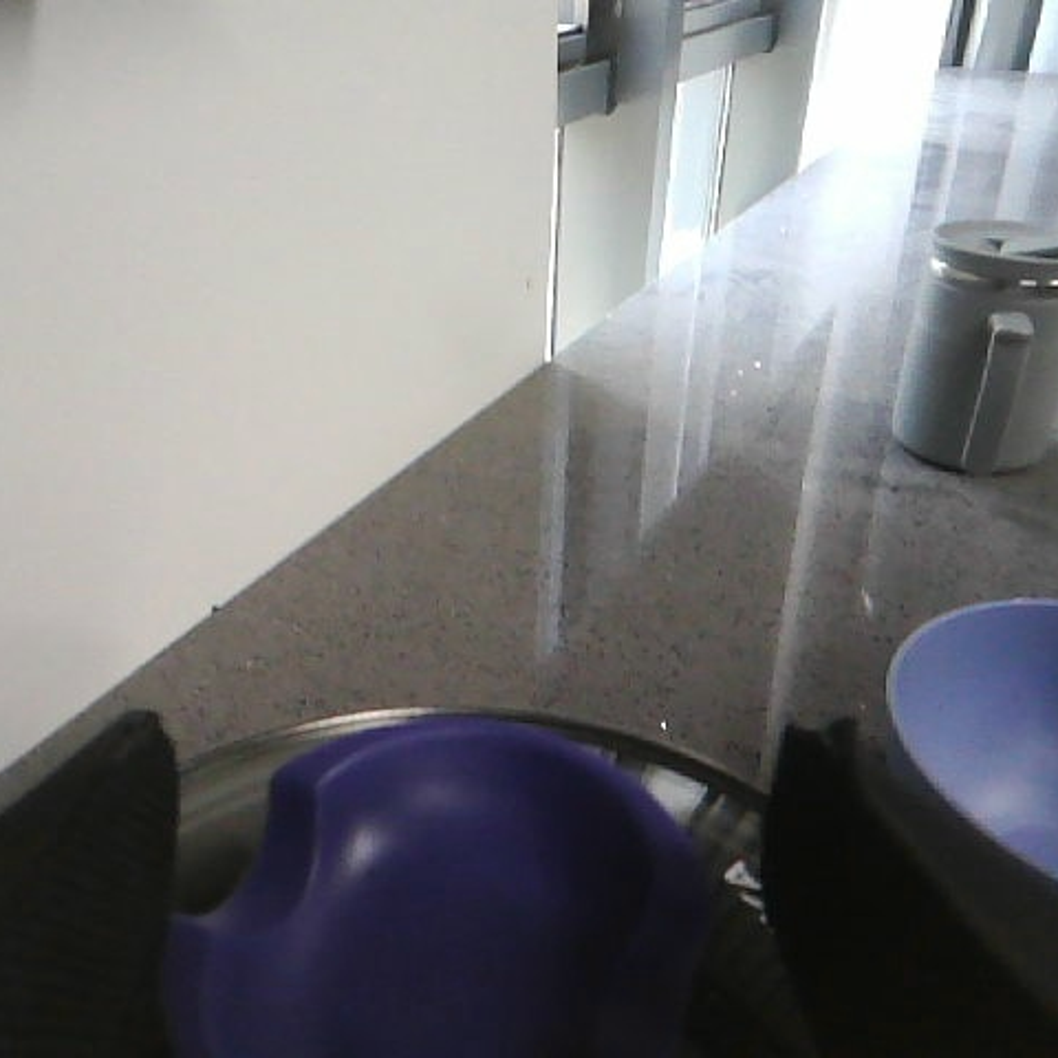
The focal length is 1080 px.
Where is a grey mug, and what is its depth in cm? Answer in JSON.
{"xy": [997, 318], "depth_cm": 57.7}
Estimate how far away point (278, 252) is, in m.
0.473
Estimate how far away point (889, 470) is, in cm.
62.3
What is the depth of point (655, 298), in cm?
87.5
